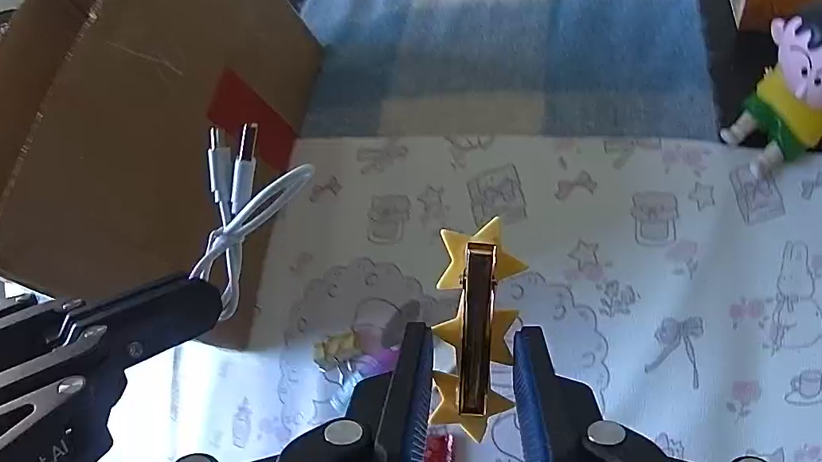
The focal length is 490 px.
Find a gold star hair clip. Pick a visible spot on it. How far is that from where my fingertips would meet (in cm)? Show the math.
Where the fingertips would meet: at (472, 349), depth ≈ 12.9 cm
Gold star hair clip: at (467, 399), depth ≈ 12.0 cm
Ahead = object depth - fingertip depth = 12.0 - 12.9 = -0.9 cm
Right of the fingertips ≈ -0.1 cm
Down from the fingertips ≈ 1.1 cm
Distance = √(ahead² + right² + down²) = √((-0.9)² + (-0.1)² + 1.1²) = 1.4 cm
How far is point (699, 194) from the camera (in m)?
0.305
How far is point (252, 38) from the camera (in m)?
0.333
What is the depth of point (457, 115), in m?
0.374
